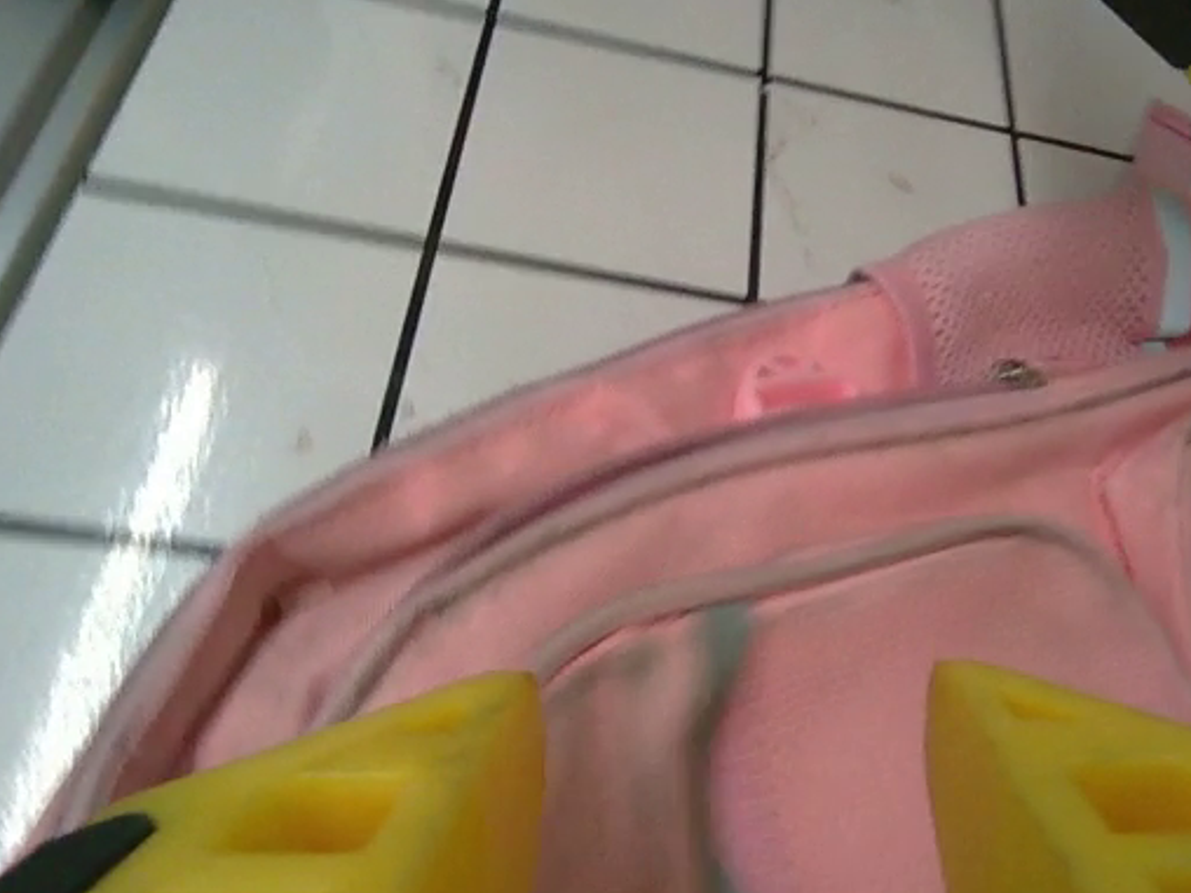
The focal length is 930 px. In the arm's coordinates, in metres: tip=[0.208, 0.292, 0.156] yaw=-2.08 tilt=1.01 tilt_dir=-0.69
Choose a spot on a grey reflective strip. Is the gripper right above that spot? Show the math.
Grey reflective strip: pixel (1175, 312)
Going straight down, the gripper lands at: (562, 823)
Gap right in the picture: about 0.148 m
Gap up in the picture: about 0.120 m
Picture right, in the arm's axes = (cos(yaw), sin(yaw)) = (cos(-2.08), sin(-2.08)) = (-0.487, -0.873)
Picture up, in the arm's axes = (-sin(yaw), cos(yaw)) = (0.873, -0.487)
Move = gap right * picture right + gap up * picture up = 0.148 * (-0.487, -0.873) + 0.120 * (0.873, -0.487) = (0.033, -0.188) m
Goal = tip + move = (0.208, 0.292) + (0.033, -0.188) = (0.241, 0.104) m
Distance to move = sqrt(0.033^2 + (-0.188)^2) = 0.191 m
Lined up (within 0.02 m)? 0.191 >= 0.02, so no
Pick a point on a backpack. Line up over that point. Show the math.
Backpack: pixel (1119, 446)
Going straight down, the gripper lands at: (562, 823)
Gap right in the picture: about 0.119 m
Gap up in the picture: about 0.077 m
Picture right, in the arm's axes = (cos(yaw), sin(yaw)) = (cos(-2.08), sin(-2.08)) = (-0.487, -0.873)
Picture up, in the arm's axes = (-sin(yaw), cos(yaw)) = (0.873, -0.487)
Move = gap right * picture right + gap up * picture up = 0.119 * (-0.487, -0.873) + 0.077 * (0.873, -0.487) = (0.009, -0.141) m
Goal = tip + move = (0.208, 0.292) + (0.009, -0.141) = (0.217, 0.151) m
Distance to move = sqrt(0.009^2 + (-0.141)^2) = 0.141 m
Already lined up (within 0.02 m)? 0.141 >= 0.02, so no
